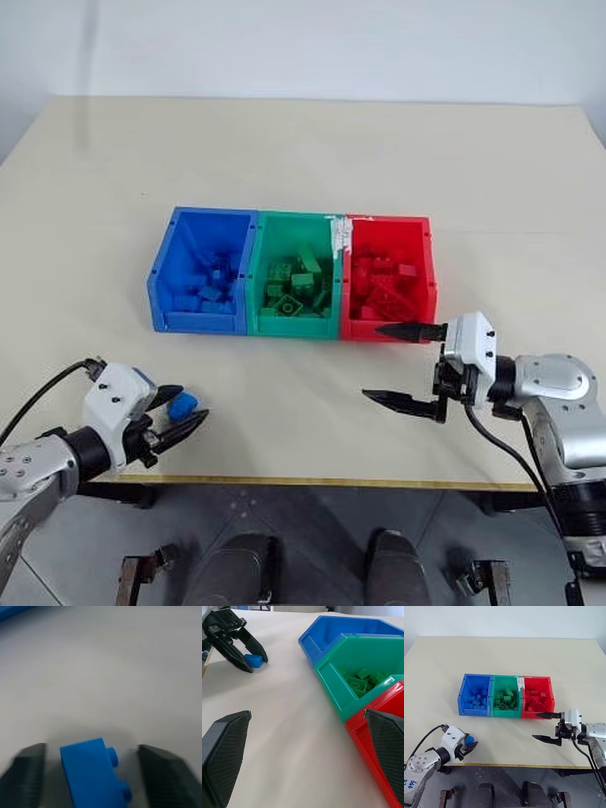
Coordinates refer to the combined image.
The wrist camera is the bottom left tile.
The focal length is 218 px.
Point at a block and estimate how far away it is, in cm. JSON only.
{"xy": [94, 782], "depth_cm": 8.6}
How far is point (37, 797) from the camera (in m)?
0.085
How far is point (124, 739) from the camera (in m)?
0.104
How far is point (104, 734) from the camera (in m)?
0.106
